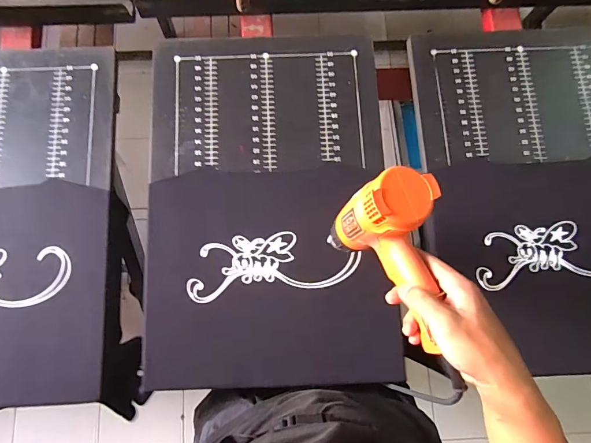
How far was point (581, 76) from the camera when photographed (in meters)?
0.70

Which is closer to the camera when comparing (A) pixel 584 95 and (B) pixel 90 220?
(B) pixel 90 220

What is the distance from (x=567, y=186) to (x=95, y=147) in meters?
0.82

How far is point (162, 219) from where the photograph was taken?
0.58 m

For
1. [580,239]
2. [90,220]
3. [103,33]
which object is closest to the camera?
[90,220]

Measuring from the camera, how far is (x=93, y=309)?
54.6 cm

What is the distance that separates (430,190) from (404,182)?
0.03m

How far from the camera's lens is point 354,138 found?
63.8 cm

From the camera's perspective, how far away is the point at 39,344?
1.696ft

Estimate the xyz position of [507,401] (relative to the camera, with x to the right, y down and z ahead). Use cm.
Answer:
(17.8, 15.2, 31.7)

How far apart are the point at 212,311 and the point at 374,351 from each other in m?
0.26

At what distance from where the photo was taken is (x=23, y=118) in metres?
0.60

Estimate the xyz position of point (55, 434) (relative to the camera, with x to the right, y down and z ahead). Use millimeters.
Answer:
(-925, 820, 1325)

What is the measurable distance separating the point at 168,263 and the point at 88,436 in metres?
1.24

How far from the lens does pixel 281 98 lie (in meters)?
0.64

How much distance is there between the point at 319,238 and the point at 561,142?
1.530 feet

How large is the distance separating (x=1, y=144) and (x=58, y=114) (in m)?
0.11

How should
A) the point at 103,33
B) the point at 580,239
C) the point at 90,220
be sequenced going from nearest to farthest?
the point at 90,220
the point at 580,239
the point at 103,33

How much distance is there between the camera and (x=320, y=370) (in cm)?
55.8

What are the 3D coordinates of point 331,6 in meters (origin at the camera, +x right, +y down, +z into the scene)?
(0.065, -0.400, 0.680)

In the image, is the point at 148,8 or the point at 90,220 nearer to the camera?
the point at 90,220

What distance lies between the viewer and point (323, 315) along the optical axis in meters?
0.57
